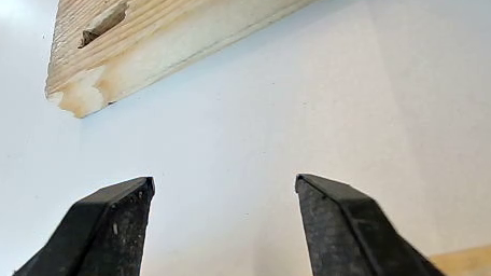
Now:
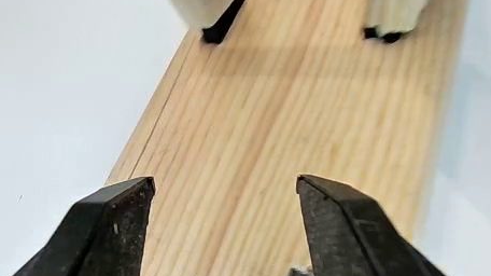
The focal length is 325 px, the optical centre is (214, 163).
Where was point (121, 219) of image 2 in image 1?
on the gripper
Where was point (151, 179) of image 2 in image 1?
on the gripper
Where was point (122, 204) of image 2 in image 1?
on the gripper
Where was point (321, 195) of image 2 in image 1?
on the gripper
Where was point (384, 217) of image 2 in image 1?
on the gripper
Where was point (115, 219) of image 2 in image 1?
on the gripper
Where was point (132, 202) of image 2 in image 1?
on the gripper
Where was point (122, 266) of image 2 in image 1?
on the gripper
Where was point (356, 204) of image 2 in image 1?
on the gripper
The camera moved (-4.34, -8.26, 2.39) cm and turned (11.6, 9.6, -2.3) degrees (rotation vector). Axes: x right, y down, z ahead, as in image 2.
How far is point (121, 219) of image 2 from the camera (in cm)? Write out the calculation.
In image 1: it moves with the camera, so can't triangulate
Estimated depth: about 7.7 cm
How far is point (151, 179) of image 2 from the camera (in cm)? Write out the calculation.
In image 1: it moves with the camera, so can't triangulate
Estimated depth: about 10.2 cm
